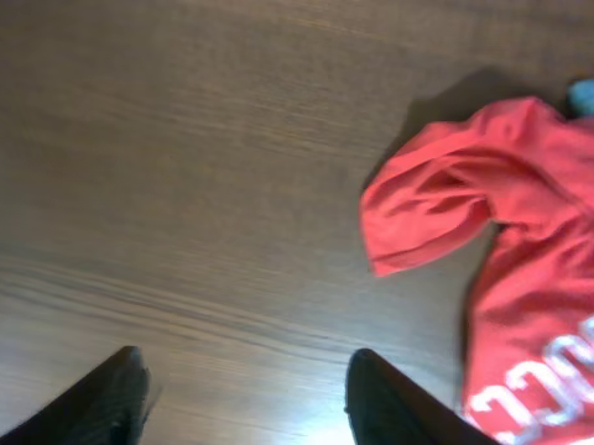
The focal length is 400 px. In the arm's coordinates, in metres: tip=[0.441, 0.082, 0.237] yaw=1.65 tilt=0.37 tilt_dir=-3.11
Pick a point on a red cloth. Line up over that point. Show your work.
Red cloth: pixel (541, 173)
Where the gripper would land: (241, 247)
Gap right in the image ≈ 0.233 m
Gap up in the image ≈ 0.061 m
Image right, in the arm's axes = (cos(yaw), sin(yaw)) = (cos(1.65), sin(1.65)) = (-0.079, 0.997)
Image up, in the arm's axes = (-sin(yaw), cos(yaw)) = (-0.997, -0.079)
Move = gap right × image right + gap up × image up = 0.233 × (-0.079, 0.997) + 0.061 × (-0.997, -0.079) = (-0.079, 0.227) m
New position = tip + move = (0.441, 0.082) + (-0.079, 0.227) = (0.362, 0.309) m
Distance to move = √((-0.079)² + 0.227²) = 0.240 m
Lined up already (within 0.02 m)? 0.240 ≥ 0.02, so no
